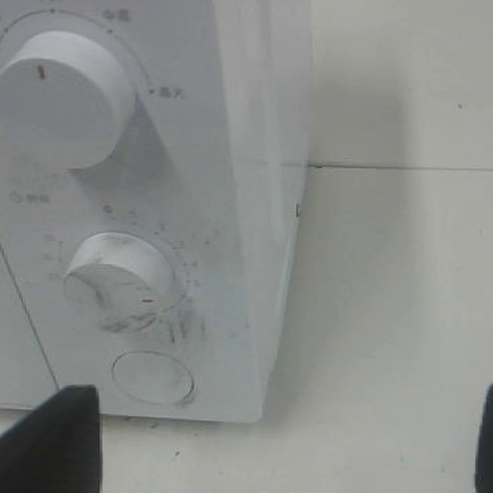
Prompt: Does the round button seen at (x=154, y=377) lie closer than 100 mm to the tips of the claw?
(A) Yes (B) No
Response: B

